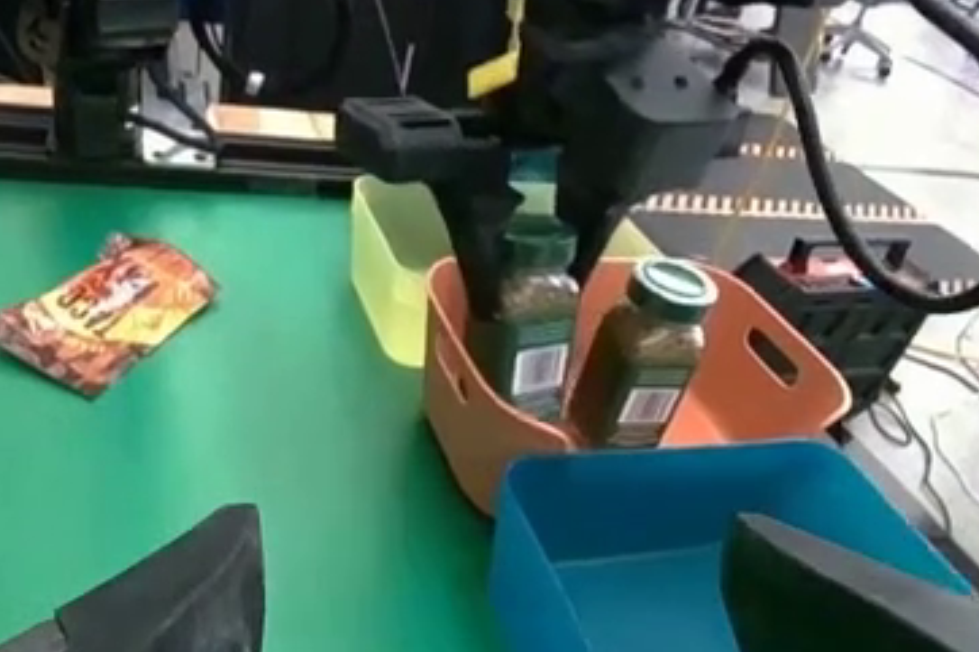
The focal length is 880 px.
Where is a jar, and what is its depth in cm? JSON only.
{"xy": [639, 366], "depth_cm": 43.9}
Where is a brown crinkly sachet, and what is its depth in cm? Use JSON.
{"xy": [87, 326], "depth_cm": 47.0}
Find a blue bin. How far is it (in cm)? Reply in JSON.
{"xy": [615, 520], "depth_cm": 41.3}
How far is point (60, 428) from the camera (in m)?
0.427
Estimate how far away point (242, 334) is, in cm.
52.2
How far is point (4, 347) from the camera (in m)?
0.466
